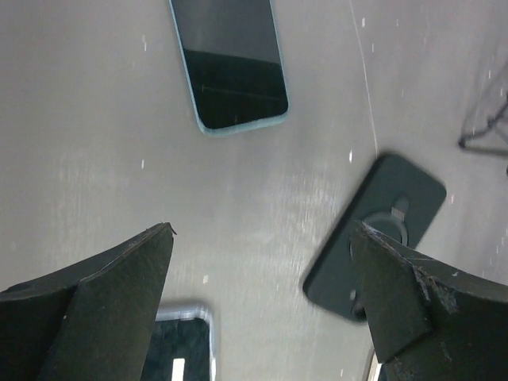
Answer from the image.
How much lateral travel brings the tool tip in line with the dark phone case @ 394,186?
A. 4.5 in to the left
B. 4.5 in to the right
B.
